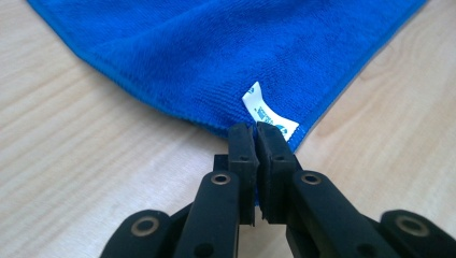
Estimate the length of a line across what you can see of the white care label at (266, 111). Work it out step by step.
Actual size ≈ 2.9 cm
Edge pixels: (247, 92), (290, 136)
Size in the image = √((290 − 247)² + (136 − 92)²) = 62 px
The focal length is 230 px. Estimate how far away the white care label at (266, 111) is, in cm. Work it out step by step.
Distance = focal length × actual size ÷ size in the image = 230 × 2.9 ÷ 62 = 10.8 cm
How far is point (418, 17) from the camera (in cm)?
19.1
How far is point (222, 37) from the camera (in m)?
0.13
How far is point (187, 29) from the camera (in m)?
0.12
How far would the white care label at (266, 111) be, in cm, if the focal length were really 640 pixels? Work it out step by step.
Distance = focal length × actual size ÷ size in the image = 640 × 2.9 ÷ 62 = 29.9 cm
